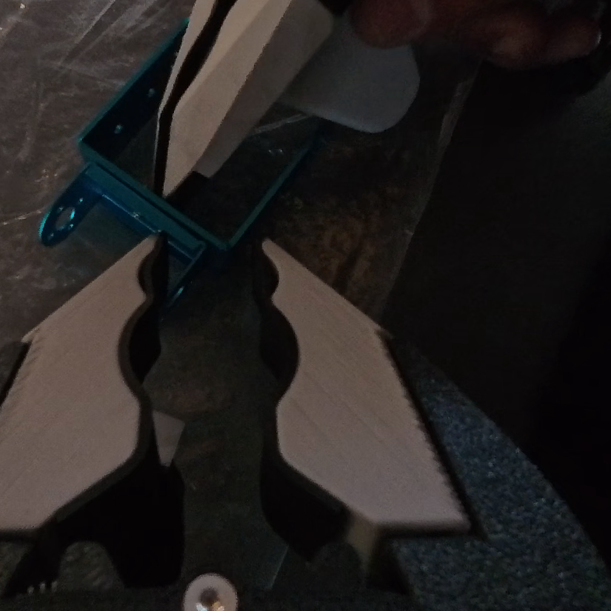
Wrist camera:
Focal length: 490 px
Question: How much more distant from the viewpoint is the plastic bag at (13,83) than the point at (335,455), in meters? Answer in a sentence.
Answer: Compared with the point at (335,455), the plastic bag at (13,83) is farther from the lens by 0.078m.

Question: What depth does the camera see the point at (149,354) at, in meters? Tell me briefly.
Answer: The point at (149,354) sits 0.101m from the camera.

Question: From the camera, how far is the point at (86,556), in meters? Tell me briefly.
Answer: From the lens, the point at (86,556) is about 0.056m away.

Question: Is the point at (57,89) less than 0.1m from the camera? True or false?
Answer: False

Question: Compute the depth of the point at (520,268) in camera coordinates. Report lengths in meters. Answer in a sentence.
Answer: Seen from the camera, the point at (520,268) lies at a depth of 0.187m.

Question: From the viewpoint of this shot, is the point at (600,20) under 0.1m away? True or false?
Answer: False

